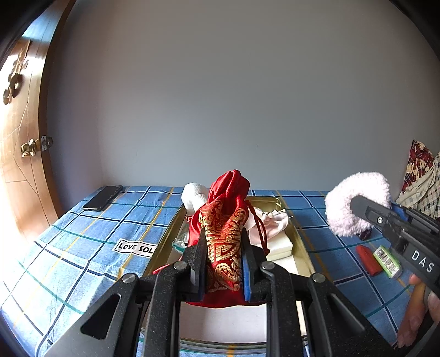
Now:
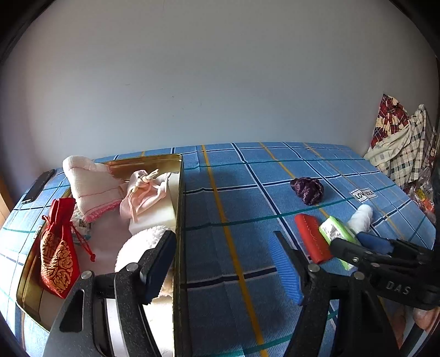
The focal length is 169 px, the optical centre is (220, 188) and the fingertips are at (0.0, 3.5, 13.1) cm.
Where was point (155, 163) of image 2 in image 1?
[256, 201]
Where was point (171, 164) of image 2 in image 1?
[272, 205]
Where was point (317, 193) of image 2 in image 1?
[368, 231]
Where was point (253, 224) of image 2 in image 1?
[331, 252]
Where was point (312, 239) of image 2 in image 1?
[369, 261]
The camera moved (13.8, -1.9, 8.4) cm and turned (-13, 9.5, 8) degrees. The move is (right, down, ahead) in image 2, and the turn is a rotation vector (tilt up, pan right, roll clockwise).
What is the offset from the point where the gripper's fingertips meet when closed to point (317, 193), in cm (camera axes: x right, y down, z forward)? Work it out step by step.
Same point in image 1: (368, 231)
Lens distortion: too large to triangulate
Depth by eye ≈ 24.7 cm
Right of the camera ≈ 16.1 cm
Down from the camera ≈ 0.9 cm
Offset = (right, down, depth) - fingertips = (16.1, 0.9, 24.7) - (0.0, 3.5, 13.1) = (16.1, -2.6, 11.6) cm
Would closing now pinch that exact spot? no
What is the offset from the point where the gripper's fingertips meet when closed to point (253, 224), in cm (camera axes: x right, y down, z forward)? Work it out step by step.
Same point in image 1: (331, 252)
Lens distortion: too large to triangulate
Depth by eye ≈ 23.4 cm
Right of the camera ≈ 4.7 cm
Down from the camera ≈ 5.1 cm
Offset = (right, down, depth) - fingertips = (4.7, 5.1, 23.4) - (0.0, 3.5, 13.1) = (4.7, 1.6, 10.3) cm
Would closing now pinch that exact spot? no
